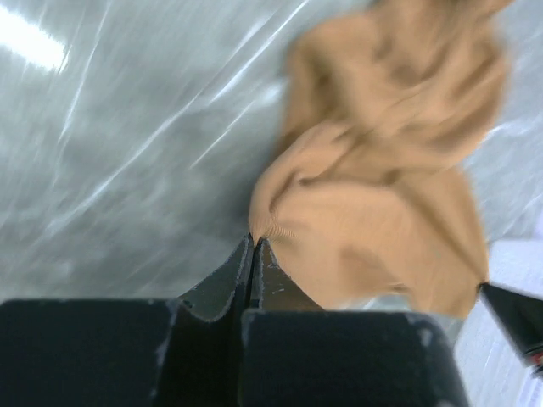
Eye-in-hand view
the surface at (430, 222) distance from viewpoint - 31.2 cm
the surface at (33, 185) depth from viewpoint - 16.6 cm
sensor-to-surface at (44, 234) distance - 17.3 cm
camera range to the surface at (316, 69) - 23.2 cm
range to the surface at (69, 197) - 17.7 cm
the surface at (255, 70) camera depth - 22.6 cm
